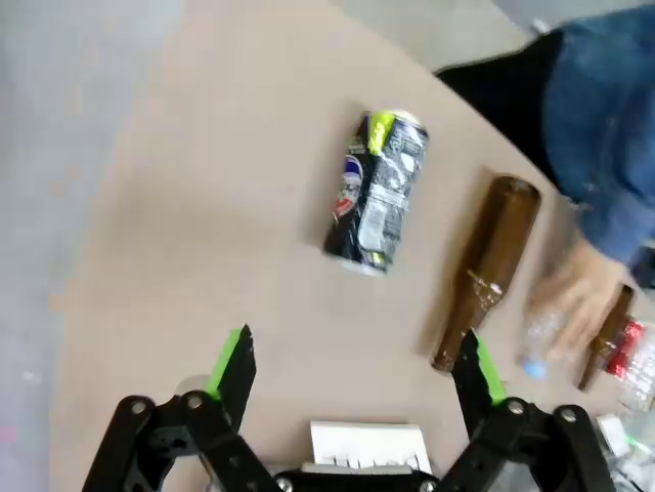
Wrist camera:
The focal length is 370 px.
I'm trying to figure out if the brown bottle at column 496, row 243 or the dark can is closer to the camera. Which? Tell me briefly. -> It looks like the dark can is nearer.
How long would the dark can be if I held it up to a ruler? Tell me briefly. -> About 12.5 centimeters.
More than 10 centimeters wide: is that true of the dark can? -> No.
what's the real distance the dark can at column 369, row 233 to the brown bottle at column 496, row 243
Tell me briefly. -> Close to 14.9 centimeters.
